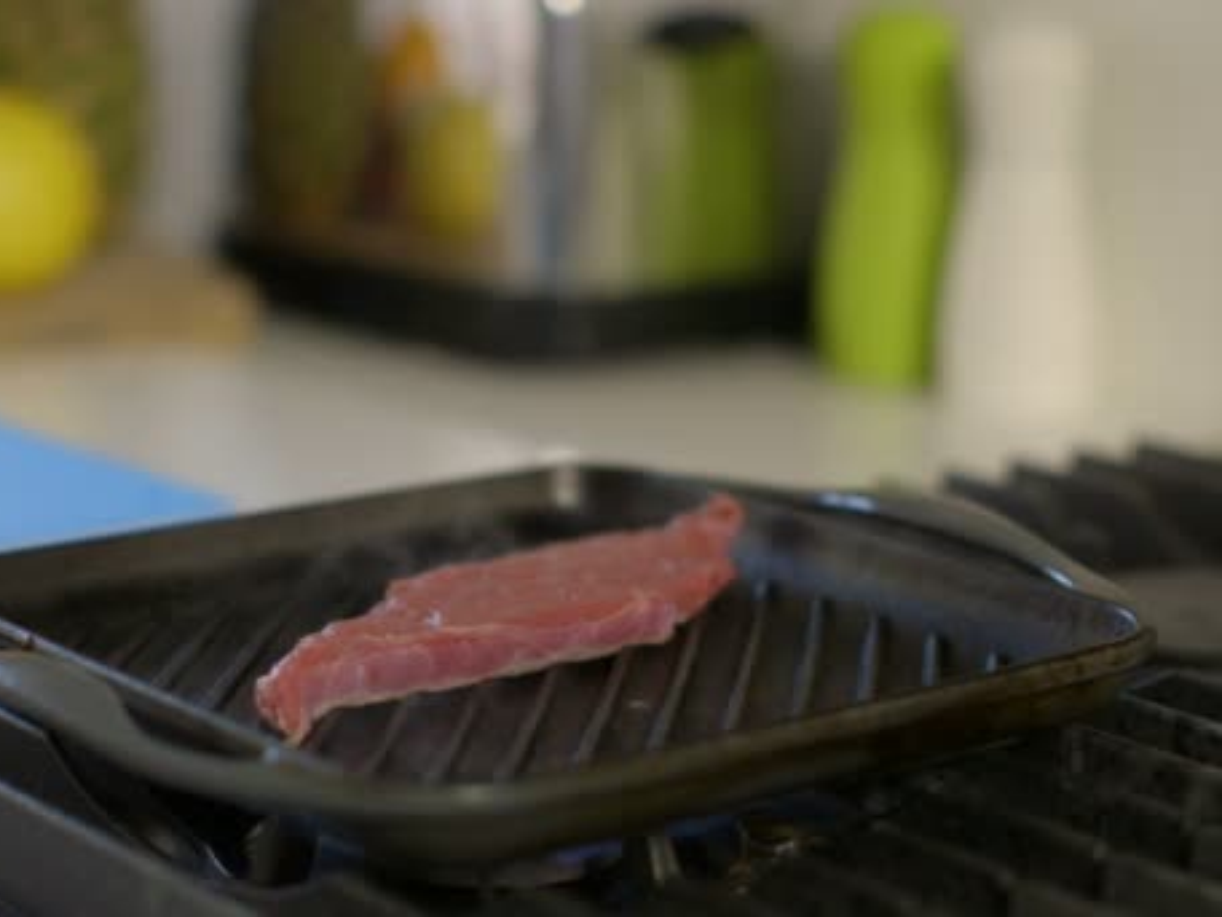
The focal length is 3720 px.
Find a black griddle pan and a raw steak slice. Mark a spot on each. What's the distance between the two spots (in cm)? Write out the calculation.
Black griddle pan: at (566, 733), depth ≈ 105.3 cm
Raw steak slice: at (507, 615), depth ≈ 109.1 cm
Offset across the image ≈ 3.5 cm
Depth offset = 109.1 - 105.3 = 3.8 cm
Straight-line distance = sqrt(offset across the image^2 + depth offset^2) = sqrt(3.5^2 + 3.8^2) = 5.2 cm
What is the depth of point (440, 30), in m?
1.63
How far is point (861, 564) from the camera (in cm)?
115.1
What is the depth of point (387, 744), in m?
1.04
